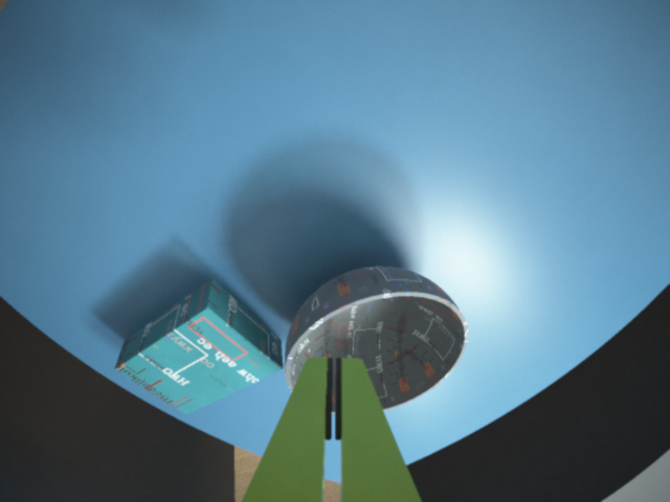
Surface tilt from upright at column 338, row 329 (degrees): 90
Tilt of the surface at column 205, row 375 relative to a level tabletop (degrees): 0
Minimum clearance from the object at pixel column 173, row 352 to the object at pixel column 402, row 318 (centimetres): 0.9
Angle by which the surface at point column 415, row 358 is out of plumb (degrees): 24
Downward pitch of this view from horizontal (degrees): 56
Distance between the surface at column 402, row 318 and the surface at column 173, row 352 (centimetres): 16.5
